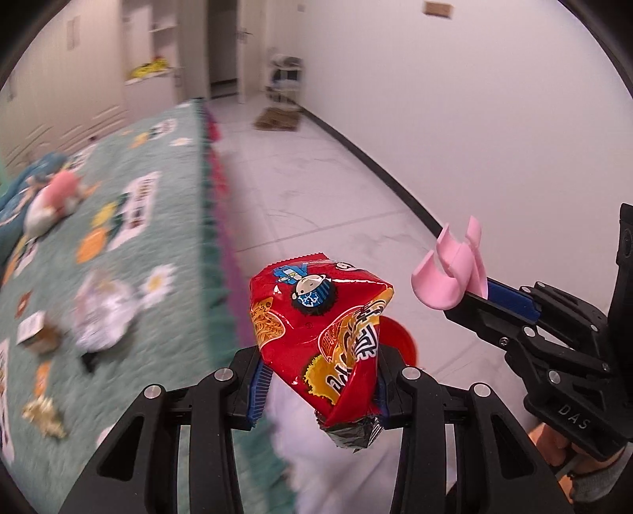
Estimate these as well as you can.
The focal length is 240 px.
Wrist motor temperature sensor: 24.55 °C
What's the distance to the bed at <131, 222> from the camera position in millimetres?
382
So how far away from us is the spot at <479, 205> in this picture in millimetres?
876
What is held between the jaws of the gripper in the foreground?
A shiny red snack packet
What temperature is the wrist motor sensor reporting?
24.55 °C
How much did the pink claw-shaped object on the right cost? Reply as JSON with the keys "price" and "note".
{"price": null, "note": "The price can't be told from the photo."}
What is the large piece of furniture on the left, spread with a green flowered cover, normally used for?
It is normally used for sleeping or resting on.
Between the spot at <401, 173> and the spot at <187, 187>, what's the distance in millimetres?
1204
